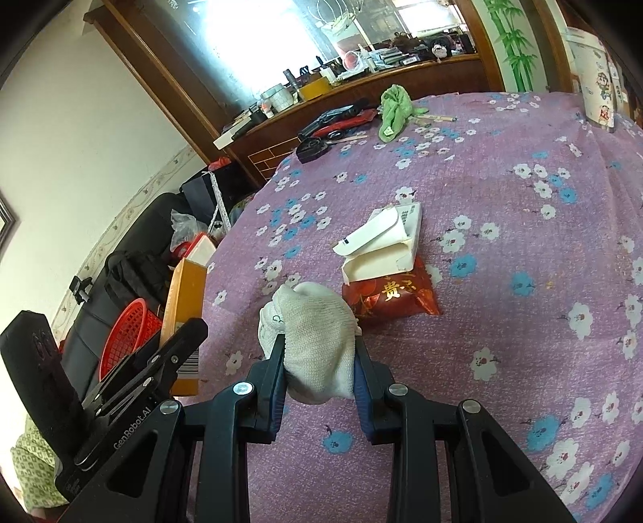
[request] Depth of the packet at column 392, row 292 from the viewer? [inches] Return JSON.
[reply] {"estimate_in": 6.1}
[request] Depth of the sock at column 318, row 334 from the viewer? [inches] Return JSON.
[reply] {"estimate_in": 4.1}
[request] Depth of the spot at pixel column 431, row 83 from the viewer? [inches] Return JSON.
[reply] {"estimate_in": 18.5}
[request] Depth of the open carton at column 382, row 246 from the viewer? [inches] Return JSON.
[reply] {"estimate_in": 6.0}
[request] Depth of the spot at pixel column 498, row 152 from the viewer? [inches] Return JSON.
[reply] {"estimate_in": 8.7}
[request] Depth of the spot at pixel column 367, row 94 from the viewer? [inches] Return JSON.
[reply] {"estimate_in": 22.8}
